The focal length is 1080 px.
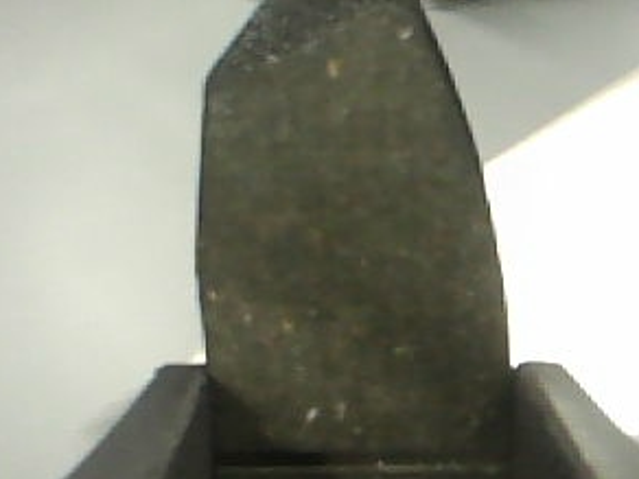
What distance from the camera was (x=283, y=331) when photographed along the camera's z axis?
111 millimetres

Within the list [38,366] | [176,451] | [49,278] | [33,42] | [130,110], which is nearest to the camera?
[176,451]

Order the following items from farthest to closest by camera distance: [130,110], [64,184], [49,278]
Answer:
[130,110] → [64,184] → [49,278]

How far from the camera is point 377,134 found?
113mm

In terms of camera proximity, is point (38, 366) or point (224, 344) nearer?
point (224, 344)

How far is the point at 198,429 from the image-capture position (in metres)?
0.106

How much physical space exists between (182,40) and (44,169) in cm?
47.7

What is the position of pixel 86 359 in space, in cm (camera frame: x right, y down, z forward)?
(-33.7, 17.4, 159.5)

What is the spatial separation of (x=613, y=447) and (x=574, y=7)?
2.252 metres

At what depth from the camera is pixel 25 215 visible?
1870mm

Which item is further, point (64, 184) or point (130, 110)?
point (130, 110)

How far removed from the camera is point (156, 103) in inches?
82.67

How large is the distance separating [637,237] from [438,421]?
39.3 centimetres

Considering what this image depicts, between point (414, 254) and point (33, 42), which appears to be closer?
point (414, 254)

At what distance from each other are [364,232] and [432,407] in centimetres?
1.9

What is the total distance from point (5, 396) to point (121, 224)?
1.248 feet

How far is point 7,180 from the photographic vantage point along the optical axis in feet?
6.397

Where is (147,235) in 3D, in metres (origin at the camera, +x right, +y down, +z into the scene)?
(-0.284, -0.008, 1.802)

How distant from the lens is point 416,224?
0.113 m

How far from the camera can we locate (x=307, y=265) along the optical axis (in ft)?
0.366

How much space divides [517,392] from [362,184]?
0.089ft

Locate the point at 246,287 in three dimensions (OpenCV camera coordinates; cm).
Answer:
(-0.7, 0.5, 11.1)

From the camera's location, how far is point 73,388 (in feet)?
5.110
